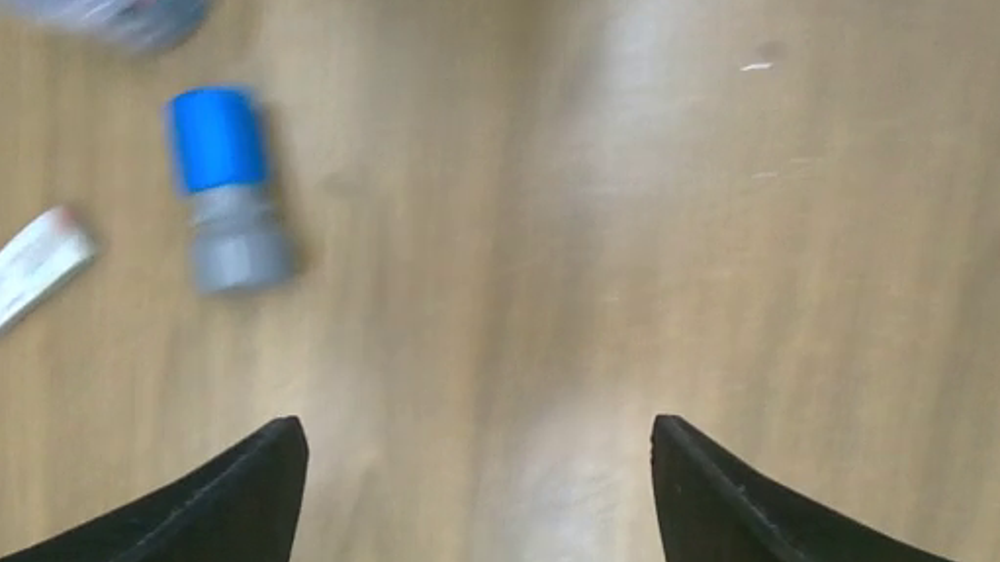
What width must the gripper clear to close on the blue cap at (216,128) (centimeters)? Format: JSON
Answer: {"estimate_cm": 2.7}
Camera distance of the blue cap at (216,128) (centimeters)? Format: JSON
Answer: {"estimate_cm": 24.3}
